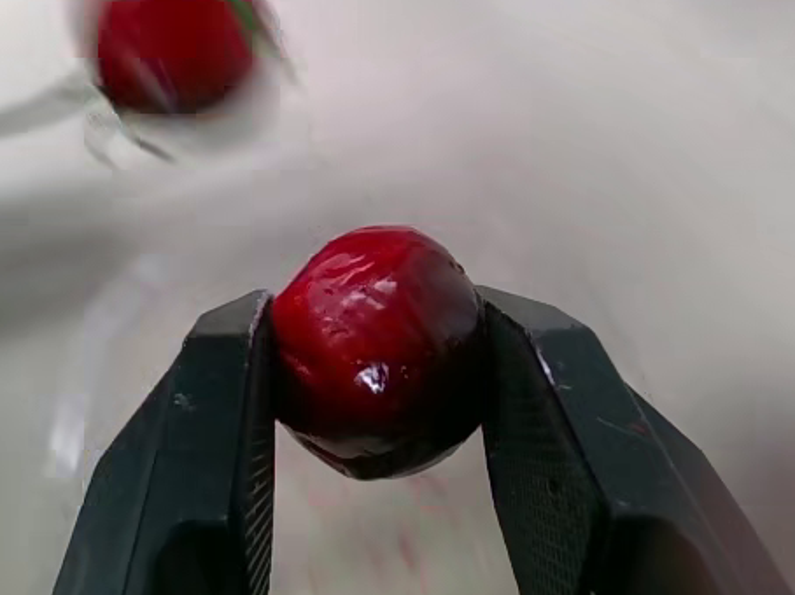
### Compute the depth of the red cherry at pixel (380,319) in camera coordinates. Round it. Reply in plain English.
Approximately 8 cm.

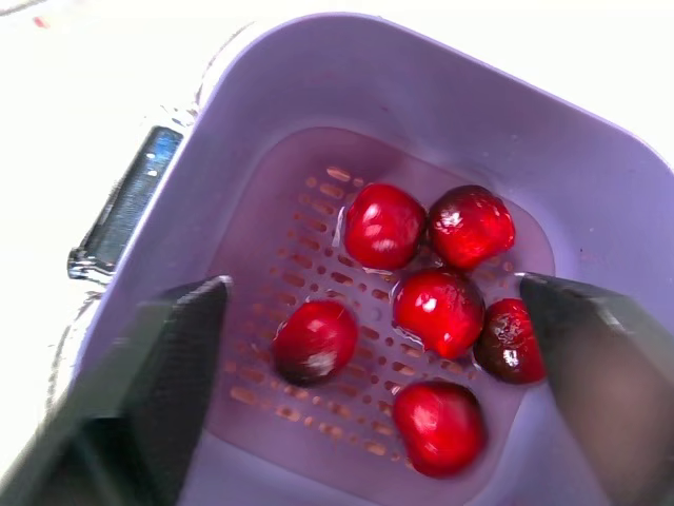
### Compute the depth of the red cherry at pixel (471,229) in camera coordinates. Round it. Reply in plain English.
Approximately 14 cm.

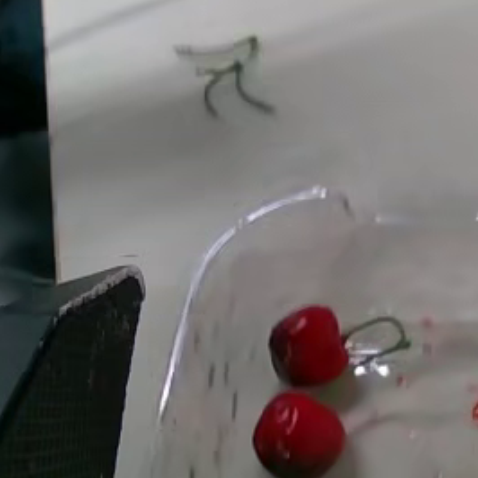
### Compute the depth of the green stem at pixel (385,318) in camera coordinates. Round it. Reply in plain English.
Approximately 29 cm.

